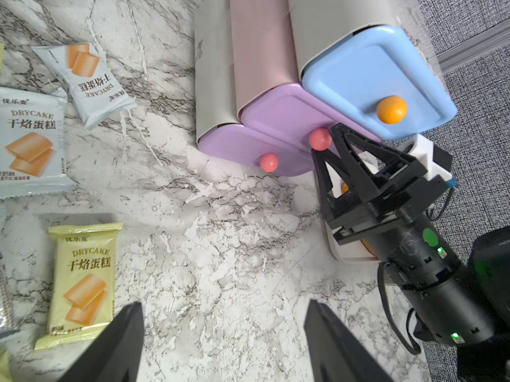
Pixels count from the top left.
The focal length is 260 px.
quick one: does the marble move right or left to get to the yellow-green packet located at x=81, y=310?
left

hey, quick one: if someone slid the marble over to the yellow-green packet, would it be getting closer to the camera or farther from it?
closer

